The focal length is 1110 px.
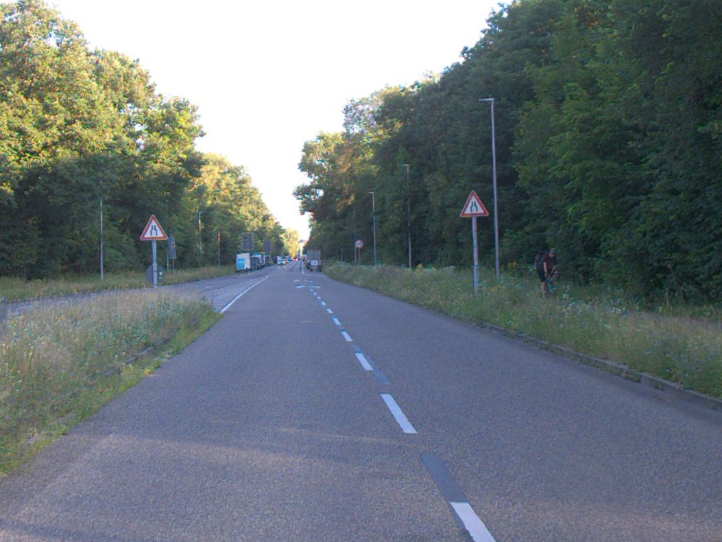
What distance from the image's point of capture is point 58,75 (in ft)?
250

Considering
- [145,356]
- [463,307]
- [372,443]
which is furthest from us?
[463,307]

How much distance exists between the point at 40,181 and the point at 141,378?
59.6 m

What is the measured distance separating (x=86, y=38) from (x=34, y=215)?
12226 mm

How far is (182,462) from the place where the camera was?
849 centimetres

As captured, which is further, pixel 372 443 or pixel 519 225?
pixel 519 225

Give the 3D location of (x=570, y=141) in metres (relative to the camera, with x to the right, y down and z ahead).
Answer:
(6.30, -3.73, 34.14)

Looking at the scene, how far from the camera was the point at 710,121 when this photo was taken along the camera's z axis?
90.8 feet

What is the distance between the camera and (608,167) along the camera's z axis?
108 feet

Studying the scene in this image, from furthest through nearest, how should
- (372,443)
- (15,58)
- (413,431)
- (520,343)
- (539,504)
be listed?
(15,58) > (520,343) > (413,431) > (372,443) > (539,504)

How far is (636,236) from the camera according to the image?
30.4 m

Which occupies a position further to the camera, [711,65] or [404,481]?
[711,65]

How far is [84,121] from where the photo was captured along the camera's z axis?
251 feet

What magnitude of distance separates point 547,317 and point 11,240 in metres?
59.7

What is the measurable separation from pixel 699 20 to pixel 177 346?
13387 mm

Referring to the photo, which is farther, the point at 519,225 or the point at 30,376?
the point at 519,225

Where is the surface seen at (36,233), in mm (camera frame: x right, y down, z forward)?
(-22632, -2465, 75827)

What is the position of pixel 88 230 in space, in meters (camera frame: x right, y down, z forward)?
(-18.50, -2.64, 73.84)

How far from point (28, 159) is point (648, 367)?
211ft

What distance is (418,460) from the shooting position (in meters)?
8.90

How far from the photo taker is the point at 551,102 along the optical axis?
38.3 metres

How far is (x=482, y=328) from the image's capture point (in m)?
26.5

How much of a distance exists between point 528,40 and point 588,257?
18955mm
